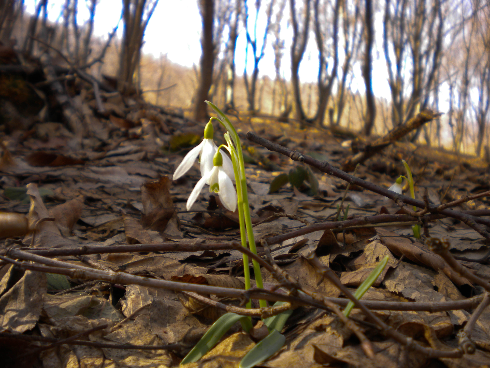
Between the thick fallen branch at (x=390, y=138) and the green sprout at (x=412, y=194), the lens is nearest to the green sprout.
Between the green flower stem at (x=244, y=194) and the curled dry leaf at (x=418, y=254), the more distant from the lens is the curled dry leaf.
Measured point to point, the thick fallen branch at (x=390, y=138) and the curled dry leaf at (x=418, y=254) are 11.4 in apart.
